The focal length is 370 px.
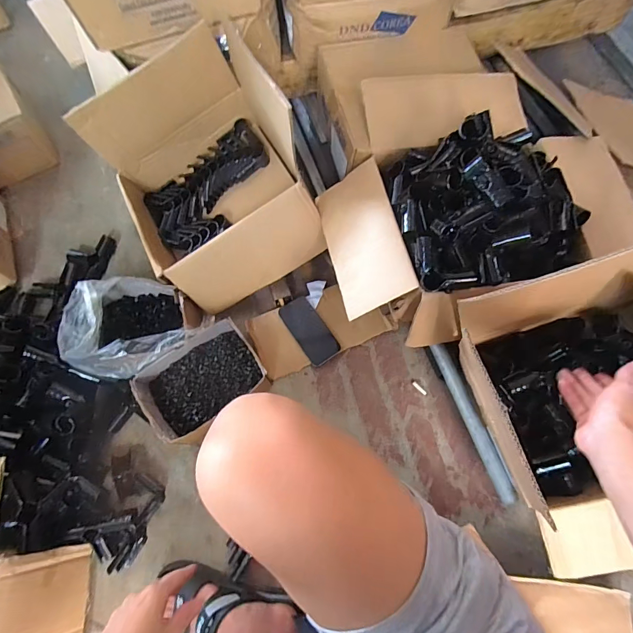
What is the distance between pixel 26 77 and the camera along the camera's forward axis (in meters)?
1.030

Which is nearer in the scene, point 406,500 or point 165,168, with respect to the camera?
point 406,500

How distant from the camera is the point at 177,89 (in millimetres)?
720

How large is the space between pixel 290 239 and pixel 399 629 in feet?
1.976

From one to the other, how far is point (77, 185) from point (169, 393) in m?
0.598

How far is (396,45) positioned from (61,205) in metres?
0.843

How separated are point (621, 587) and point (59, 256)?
128.3 centimetres

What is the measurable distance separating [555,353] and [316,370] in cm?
43.5

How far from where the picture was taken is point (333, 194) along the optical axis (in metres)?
0.702

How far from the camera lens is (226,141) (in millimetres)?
829

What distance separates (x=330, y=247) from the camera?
682 mm

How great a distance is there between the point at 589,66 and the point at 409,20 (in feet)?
2.301

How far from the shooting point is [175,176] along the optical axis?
0.836m

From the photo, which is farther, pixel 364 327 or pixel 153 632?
pixel 364 327

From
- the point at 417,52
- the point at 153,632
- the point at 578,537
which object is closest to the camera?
the point at 153,632

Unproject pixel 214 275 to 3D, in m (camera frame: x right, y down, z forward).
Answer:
(-0.201, -0.081, 0.733)

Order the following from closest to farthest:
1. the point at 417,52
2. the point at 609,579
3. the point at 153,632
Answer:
the point at 153,632 → the point at 609,579 → the point at 417,52

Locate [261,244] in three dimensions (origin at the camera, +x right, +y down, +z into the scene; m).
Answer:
(-0.108, -0.140, 0.726)

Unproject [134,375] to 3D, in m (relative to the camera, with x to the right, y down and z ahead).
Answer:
(-0.325, 0.106, 0.665)

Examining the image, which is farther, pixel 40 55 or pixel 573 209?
pixel 40 55

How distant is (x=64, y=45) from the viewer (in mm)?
973

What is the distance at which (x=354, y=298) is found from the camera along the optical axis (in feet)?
2.099

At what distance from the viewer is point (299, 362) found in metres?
0.761
